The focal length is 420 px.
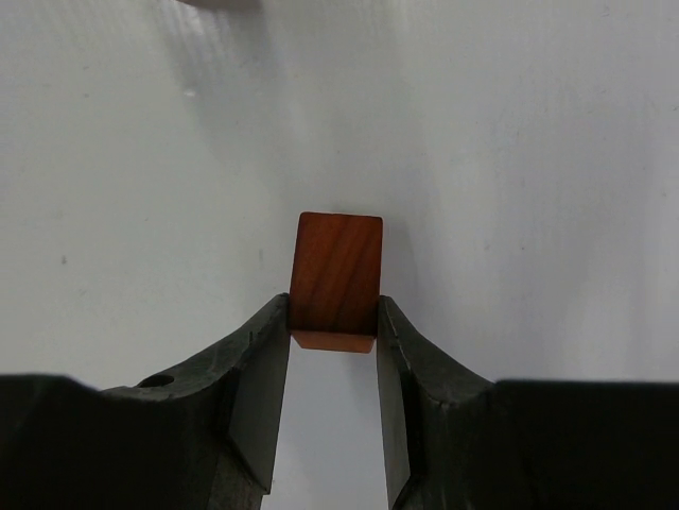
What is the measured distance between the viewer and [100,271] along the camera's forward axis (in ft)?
0.617

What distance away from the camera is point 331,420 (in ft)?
0.726

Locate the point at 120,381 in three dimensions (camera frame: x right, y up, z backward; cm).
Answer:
(-11.8, -6.7, -21.5)

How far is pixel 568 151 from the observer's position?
6.29 inches

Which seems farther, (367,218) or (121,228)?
(121,228)

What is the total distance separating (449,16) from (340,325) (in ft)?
0.366

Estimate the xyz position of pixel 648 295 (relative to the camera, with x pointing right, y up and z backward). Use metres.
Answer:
(0.135, -0.019, -0.184)

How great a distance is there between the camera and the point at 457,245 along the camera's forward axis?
0.582 feet

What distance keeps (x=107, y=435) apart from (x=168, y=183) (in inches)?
5.66

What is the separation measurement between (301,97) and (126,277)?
0.114 metres

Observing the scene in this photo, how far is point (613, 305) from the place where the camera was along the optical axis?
0.187 metres

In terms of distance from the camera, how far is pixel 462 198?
0.554ft

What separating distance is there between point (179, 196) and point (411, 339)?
0.119 m

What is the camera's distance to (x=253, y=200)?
172 millimetres

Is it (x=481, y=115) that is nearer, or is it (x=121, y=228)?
(x=481, y=115)

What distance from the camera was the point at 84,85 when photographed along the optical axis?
0.155 m

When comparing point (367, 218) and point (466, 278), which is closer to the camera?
point (367, 218)
